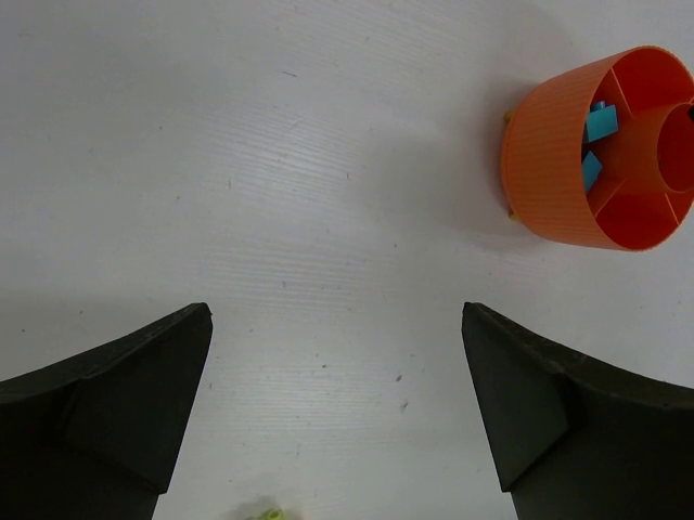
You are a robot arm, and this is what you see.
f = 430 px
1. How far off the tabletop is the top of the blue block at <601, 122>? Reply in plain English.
Its top is 9.3 cm up.
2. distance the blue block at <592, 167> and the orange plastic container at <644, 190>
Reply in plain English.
Around 4.0 cm.
